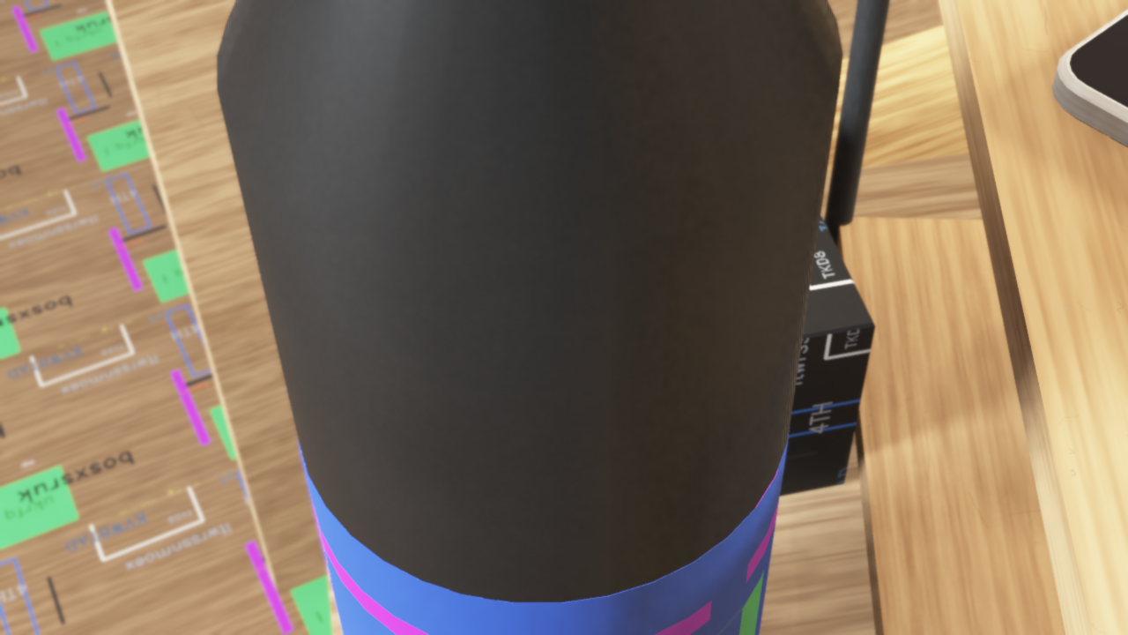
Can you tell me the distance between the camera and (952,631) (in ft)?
1.309

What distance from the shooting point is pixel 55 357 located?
132.5 centimetres

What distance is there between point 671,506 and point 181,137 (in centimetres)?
65.8

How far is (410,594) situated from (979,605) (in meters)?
0.209

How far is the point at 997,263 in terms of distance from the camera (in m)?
0.284

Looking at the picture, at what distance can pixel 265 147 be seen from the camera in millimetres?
194

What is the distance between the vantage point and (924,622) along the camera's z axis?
40.1cm

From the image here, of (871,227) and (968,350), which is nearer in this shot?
(968,350)

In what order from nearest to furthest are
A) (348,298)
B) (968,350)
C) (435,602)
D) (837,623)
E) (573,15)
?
(573,15) → (348,298) → (435,602) → (837,623) → (968,350)

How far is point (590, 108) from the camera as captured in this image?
179 millimetres

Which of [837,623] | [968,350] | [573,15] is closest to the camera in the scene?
[573,15]

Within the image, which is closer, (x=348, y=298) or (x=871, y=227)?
(x=348, y=298)

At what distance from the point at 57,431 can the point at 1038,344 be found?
1.133 m

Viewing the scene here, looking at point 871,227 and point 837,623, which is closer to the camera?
point 837,623

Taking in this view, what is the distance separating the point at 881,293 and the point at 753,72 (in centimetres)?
30.6

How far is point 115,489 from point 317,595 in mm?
204

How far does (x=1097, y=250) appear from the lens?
274 mm

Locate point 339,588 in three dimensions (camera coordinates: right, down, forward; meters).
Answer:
(-0.041, 0.050, 0.277)

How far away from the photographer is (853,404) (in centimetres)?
41.8

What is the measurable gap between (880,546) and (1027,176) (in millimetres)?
158

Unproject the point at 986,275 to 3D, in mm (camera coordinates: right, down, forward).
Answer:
(137, -14, 488)

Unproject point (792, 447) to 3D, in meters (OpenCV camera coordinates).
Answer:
(0.065, 0.037, 0.427)

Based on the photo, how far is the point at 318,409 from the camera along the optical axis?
0.751 feet
